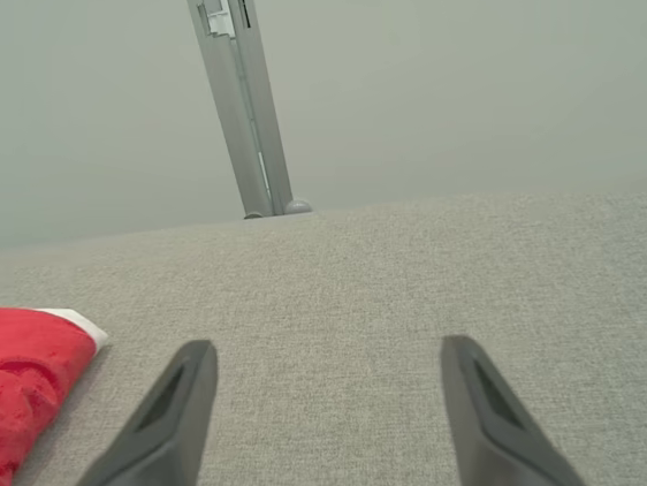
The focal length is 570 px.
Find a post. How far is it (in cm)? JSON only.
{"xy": [234, 69], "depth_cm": 71.0}
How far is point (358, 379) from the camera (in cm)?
26.5
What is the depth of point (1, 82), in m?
0.737
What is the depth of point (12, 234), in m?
0.861
